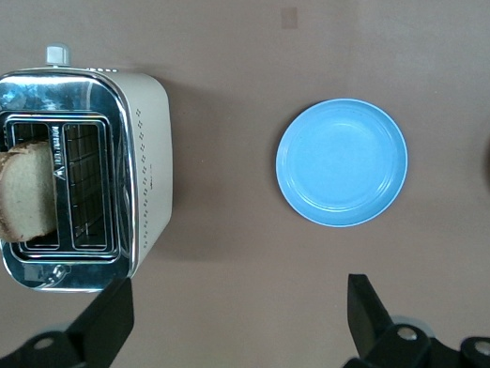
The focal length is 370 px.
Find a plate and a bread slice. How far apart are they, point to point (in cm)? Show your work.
Plate: pixel (341, 161), depth ≈ 56.1 cm
Bread slice: pixel (20, 208), depth ≈ 36.2 cm
Offset across the image ≈ 36.5 cm
Depth offset = 56.1 - 36.2 = 19.9 cm
Distance = sqrt(offset across the image^2 + depth offset^2) = sqrt(36.5^2 + 19.9^2) = 41.6 cm
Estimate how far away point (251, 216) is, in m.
0.58
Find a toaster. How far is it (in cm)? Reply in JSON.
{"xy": [103, 119], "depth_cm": 36.9}
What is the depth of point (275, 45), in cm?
53.5
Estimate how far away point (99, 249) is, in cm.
40.0
